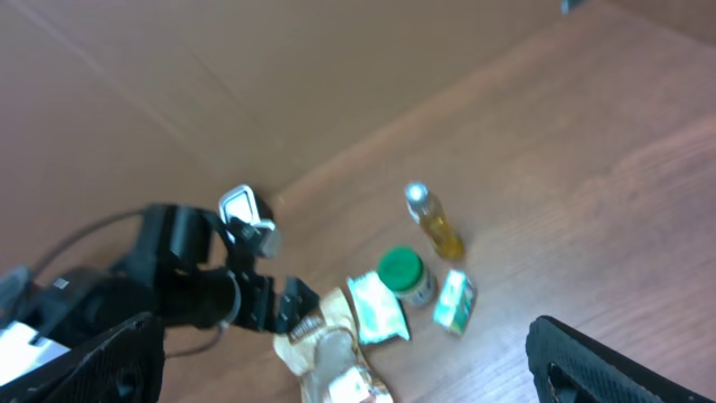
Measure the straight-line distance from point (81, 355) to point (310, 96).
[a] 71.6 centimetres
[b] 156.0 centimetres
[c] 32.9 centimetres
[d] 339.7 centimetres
a
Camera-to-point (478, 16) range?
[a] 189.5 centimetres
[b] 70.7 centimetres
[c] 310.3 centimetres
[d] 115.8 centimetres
b
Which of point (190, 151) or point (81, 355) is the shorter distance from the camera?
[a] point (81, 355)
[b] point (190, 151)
a
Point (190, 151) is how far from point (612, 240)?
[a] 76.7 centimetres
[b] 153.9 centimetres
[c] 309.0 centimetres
a
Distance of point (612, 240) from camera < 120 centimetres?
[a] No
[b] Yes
b
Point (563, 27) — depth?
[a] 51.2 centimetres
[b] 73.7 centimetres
b
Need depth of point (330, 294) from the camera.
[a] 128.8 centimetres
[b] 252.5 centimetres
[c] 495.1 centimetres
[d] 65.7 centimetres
d
